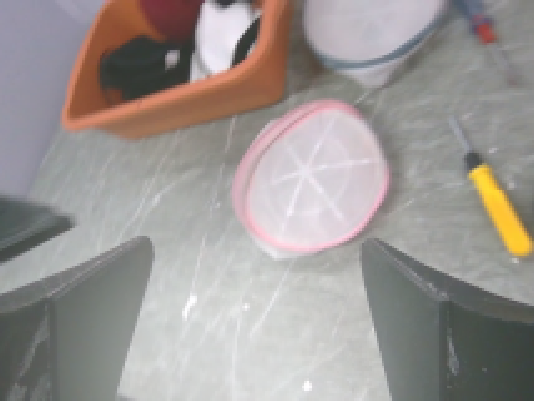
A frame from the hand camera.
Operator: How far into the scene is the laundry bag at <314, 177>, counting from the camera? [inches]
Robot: 14.4 inches
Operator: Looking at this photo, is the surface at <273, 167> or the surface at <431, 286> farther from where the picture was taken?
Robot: the surface at <273, 167>
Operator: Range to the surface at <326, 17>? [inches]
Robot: 17.4 inches
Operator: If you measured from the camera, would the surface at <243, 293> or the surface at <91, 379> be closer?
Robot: the surface at <91, 379>
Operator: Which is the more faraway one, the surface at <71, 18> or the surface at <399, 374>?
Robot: the surface at <71, 18>
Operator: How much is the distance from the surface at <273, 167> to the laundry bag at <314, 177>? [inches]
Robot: 2.3 inches
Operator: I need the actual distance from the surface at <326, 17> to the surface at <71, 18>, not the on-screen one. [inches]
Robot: 28.3 inches
